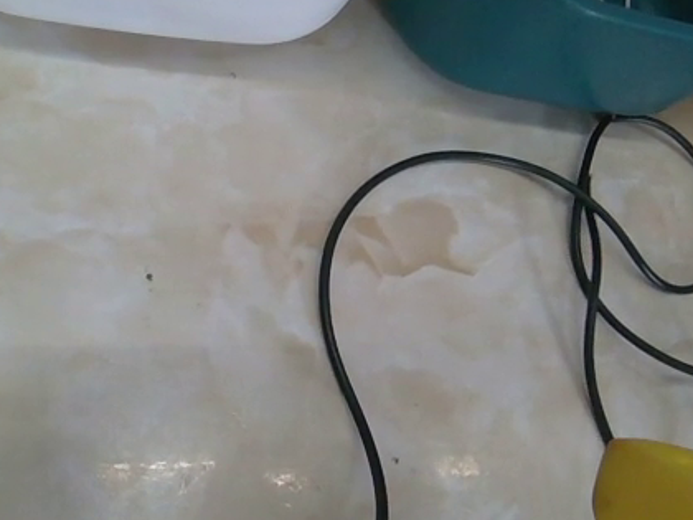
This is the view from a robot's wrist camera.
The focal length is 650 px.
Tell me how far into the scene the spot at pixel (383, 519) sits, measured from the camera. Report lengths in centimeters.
18.5
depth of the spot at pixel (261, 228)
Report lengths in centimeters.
19.6
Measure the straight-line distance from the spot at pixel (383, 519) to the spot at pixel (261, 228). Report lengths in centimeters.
8.9
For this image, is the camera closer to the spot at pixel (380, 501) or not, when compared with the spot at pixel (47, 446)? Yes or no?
no
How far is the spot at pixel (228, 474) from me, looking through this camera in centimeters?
17.1
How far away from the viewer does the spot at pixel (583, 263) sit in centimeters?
24.6
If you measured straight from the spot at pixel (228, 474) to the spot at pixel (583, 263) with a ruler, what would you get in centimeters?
14.9
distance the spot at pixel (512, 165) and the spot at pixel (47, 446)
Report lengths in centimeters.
18.1
